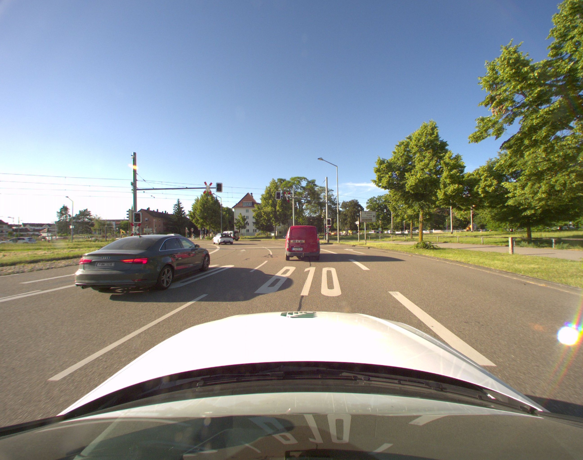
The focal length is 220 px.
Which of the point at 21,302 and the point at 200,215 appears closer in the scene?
the point at 21,302

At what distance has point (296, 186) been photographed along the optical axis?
45976 millimetres

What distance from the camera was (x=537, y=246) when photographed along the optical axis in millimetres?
14381

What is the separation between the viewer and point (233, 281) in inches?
254

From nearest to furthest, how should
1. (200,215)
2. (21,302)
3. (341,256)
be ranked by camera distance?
(21,302)
(341,256)
(200,215)

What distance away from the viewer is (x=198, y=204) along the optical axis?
49.2 metres

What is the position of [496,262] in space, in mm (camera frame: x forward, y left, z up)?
(8972, -8257, -1358)

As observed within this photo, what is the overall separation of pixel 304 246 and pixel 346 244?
45.5 feet

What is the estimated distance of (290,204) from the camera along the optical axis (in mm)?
40956

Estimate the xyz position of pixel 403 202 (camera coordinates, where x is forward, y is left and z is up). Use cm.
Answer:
(1793, -889, 216)

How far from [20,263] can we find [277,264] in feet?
36.3

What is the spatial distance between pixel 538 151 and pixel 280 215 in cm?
3400

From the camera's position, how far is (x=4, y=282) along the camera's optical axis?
655 cm

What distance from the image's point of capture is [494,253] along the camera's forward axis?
12198 millimetres

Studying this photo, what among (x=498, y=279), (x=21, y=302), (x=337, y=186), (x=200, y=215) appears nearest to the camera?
(x=21, y=302)

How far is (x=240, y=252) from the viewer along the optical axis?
15565 millimetres

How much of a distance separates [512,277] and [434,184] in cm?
963

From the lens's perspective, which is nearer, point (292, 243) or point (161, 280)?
point (161, 280)

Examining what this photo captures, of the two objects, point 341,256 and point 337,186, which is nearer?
point 341,256

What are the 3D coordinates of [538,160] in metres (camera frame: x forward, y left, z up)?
(7.28, -8.11, 2.24)

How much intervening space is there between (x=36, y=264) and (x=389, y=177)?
797 inches

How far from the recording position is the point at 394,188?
1638 cm

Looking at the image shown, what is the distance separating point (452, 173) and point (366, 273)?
35.2ft
